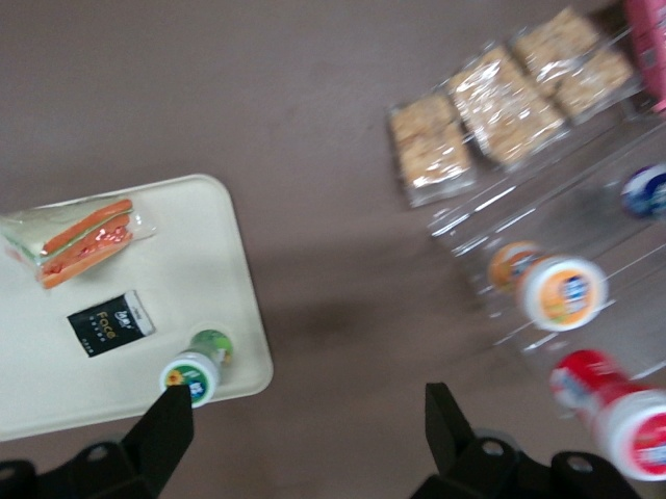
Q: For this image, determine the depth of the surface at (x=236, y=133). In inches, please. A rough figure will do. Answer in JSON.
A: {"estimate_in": 17}
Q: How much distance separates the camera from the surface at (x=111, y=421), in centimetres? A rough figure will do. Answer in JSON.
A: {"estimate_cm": 50}
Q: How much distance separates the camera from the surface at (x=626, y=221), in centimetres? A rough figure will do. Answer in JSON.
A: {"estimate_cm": 45}
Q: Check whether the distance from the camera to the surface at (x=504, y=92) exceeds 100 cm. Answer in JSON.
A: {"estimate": false}
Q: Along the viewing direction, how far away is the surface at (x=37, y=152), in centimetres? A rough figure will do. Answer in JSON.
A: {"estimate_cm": 44}
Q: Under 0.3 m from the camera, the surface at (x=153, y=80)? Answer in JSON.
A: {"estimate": false}
